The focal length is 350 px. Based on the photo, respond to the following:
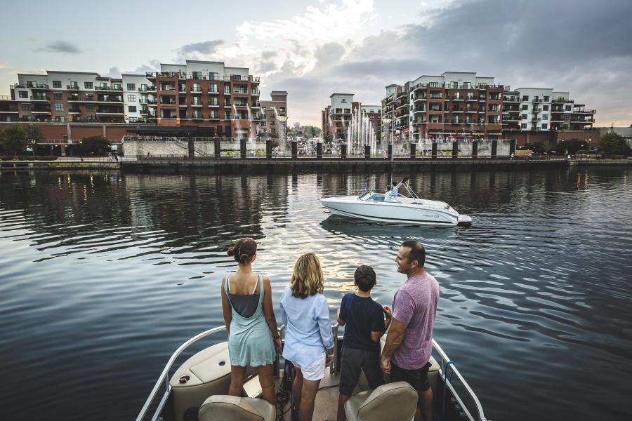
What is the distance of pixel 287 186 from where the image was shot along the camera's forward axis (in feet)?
130

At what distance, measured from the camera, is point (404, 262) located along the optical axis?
3.98m

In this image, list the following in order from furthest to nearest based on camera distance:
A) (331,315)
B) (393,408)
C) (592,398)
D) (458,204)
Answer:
(458,204), (331,315), (592,398), (393,408)

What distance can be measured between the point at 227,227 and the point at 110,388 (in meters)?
13.2

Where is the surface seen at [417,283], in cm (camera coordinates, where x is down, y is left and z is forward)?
(81, -113, 392)

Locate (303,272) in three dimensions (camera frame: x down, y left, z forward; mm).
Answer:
(681, 135, 3871)

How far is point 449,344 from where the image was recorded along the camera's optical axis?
25.5 ft

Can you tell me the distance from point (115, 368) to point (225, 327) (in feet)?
13.1

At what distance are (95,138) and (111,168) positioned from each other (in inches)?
734

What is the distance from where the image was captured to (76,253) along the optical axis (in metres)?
14.6

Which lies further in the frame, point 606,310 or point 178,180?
point 178,180

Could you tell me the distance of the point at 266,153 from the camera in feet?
226

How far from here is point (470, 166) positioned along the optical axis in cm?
6391

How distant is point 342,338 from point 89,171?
6559cm

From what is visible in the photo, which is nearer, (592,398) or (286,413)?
(286,413)

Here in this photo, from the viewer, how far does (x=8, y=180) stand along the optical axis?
43781 millimetres

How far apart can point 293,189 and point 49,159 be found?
57.7m

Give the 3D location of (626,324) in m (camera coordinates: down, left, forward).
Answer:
(2.78, -7.55, 8.61)

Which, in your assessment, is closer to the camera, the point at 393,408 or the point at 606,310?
the point at 393,408

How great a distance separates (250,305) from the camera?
4.05 metres

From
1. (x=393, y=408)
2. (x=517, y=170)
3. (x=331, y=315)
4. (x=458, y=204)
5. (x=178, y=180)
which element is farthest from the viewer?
(x=517, y=170)

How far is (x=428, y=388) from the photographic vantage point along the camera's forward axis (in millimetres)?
4238

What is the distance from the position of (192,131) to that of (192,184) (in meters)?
31.7
